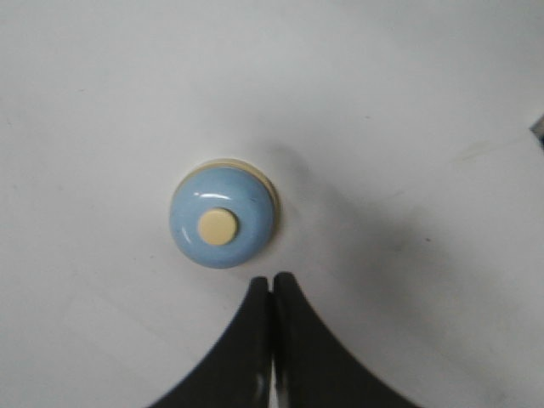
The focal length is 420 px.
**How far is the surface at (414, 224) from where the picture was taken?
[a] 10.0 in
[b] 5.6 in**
a

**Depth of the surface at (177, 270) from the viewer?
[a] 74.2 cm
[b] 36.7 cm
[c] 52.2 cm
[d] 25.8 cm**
d

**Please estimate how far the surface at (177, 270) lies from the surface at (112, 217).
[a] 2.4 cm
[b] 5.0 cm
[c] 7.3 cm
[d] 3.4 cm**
b

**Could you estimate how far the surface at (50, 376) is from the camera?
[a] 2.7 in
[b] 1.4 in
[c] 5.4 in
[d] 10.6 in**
d

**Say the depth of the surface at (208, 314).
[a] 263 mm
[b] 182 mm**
a

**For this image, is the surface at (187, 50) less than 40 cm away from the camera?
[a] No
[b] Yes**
b

